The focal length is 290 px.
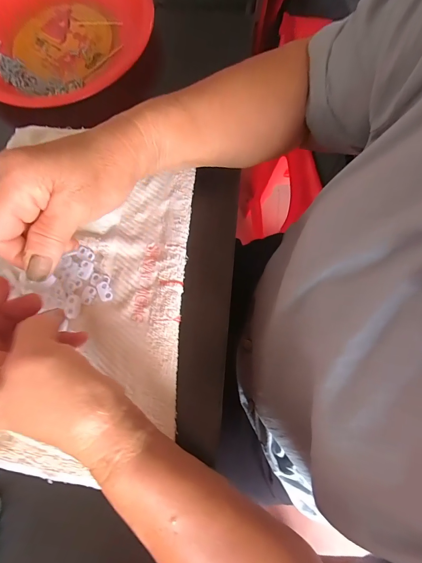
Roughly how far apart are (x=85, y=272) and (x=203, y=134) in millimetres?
162

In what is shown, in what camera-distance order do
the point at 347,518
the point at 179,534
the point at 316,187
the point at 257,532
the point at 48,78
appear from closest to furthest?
the point at 179,534 < the point at 257,532 < the point at 347,518 < the point at 48,78 < the point at 316,187

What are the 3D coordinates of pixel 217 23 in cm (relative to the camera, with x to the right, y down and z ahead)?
(0.3, -31.5, 40.3)

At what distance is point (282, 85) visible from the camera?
270mm

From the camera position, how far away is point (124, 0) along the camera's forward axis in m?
0.379

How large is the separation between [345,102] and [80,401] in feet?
1.000

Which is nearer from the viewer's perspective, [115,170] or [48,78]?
[115,170]

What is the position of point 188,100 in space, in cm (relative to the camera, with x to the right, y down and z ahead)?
(-2.0, -13.7, 24.4)

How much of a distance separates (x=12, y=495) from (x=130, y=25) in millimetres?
521

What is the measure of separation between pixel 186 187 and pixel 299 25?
72.9cm

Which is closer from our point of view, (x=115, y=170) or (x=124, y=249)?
(x=115, y=170)

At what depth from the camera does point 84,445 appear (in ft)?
0.513

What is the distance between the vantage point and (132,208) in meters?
0.306

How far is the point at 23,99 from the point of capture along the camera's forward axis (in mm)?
336

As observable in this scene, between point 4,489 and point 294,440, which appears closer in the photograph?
point 4,489

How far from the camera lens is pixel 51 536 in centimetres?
24.2

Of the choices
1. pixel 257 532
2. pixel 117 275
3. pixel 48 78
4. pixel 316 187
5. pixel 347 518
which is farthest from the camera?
pixel 316 187

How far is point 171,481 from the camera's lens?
0.171 meters

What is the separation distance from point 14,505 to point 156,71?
527 mm

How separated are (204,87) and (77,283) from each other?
0.205 metres

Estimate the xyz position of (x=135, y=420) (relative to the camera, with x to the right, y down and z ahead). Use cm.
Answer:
(-5.1, 9.3, 18.0)

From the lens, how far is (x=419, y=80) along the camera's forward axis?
0.691 feet

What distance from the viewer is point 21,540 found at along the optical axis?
22.9 centimetres
